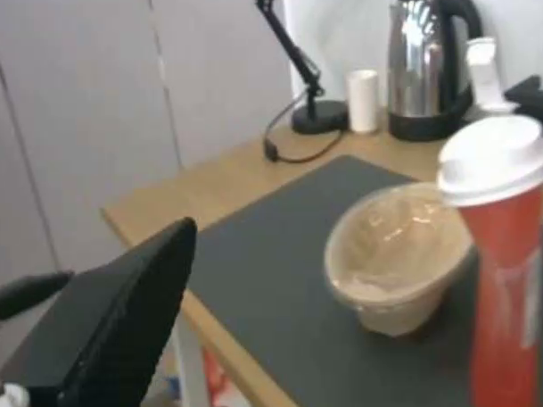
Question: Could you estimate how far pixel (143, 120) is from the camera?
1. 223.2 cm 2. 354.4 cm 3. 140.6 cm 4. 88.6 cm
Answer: 3. 140.6 cm

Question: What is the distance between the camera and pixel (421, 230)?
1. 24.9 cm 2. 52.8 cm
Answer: 2. 52.8 cm

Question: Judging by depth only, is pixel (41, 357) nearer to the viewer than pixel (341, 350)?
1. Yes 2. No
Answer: 1. Yes

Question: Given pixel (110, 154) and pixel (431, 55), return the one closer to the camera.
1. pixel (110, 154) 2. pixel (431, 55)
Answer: 2. pixel (431, 55)

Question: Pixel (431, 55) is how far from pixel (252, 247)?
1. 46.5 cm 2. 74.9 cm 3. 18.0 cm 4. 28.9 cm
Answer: 1. 46.5 cm

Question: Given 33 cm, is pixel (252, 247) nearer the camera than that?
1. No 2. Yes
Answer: 1. No

